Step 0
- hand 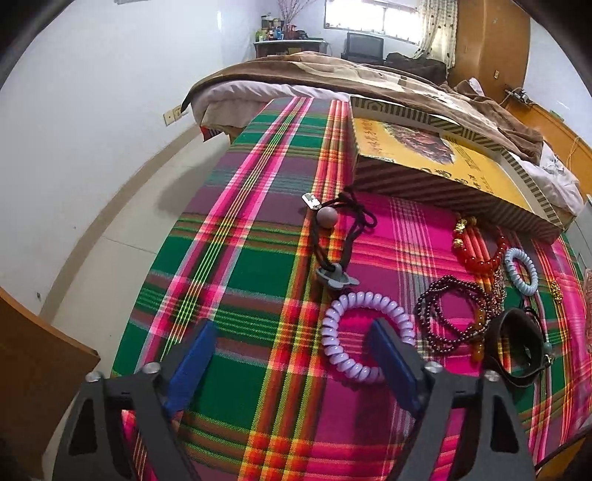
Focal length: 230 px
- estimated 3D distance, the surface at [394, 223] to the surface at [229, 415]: 17.3 cm
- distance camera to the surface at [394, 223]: 16.8 cm
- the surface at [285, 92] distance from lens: 56.9 cm
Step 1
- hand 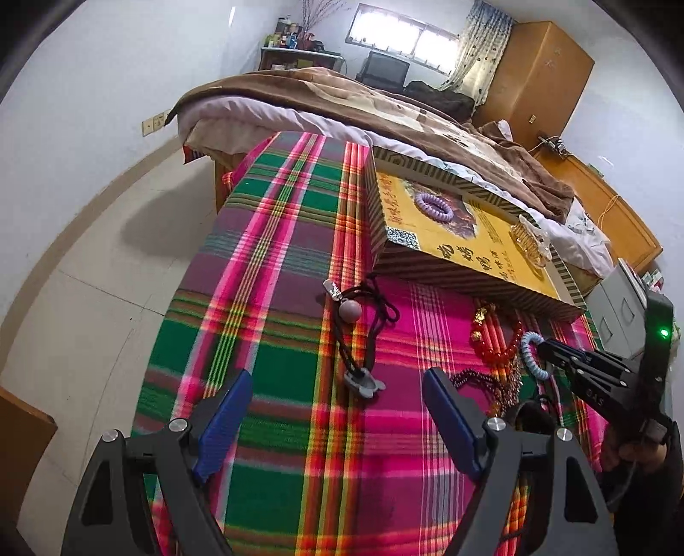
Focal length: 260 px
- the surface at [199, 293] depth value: 16.2 cm
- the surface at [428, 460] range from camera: 13.2 cm
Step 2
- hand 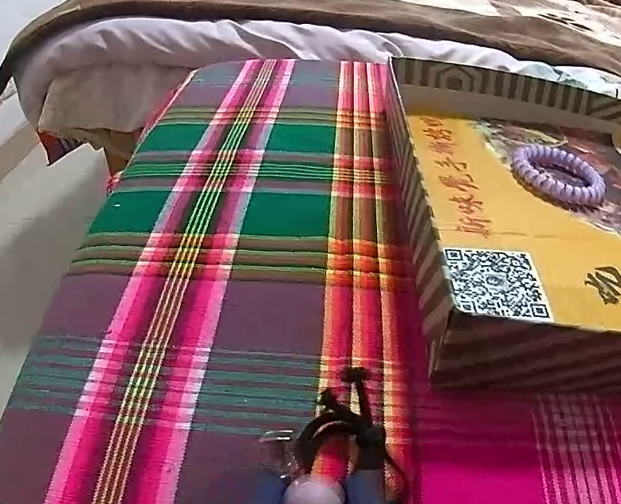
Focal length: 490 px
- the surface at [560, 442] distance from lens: 13.1 cm
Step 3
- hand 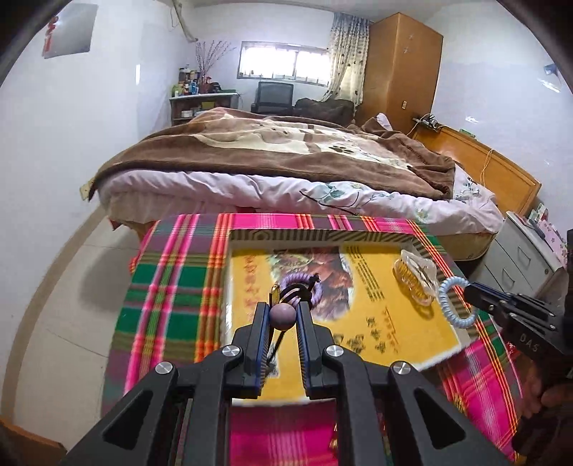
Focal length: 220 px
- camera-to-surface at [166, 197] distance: 59.0 cm
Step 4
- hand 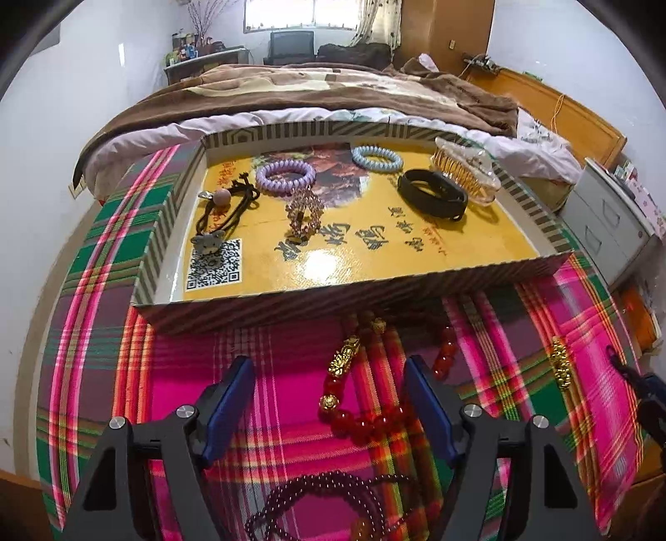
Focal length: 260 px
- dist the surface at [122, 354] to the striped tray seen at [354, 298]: 14.6 cm
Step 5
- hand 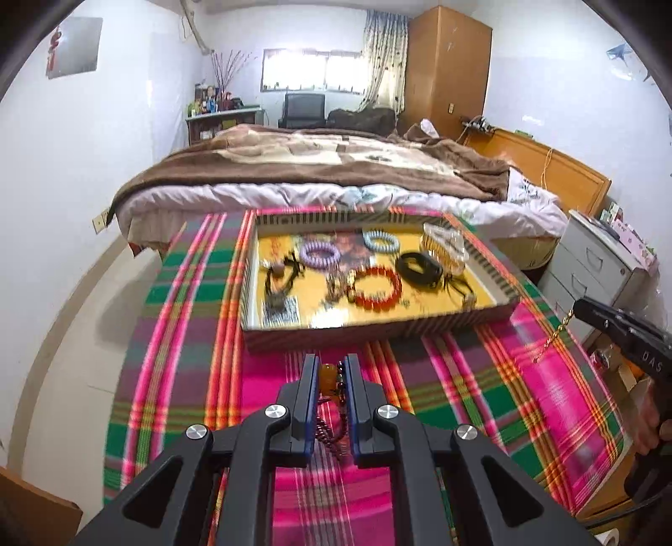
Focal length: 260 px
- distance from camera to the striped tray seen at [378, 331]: 23.6 cm
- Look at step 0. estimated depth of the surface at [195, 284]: 13.6 cm
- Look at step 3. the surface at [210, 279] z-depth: 27.9 cm
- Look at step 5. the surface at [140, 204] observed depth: 58.6 cm
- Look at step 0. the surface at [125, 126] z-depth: 81.9 cm
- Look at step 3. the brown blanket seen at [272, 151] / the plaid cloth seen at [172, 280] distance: 75.0 cm
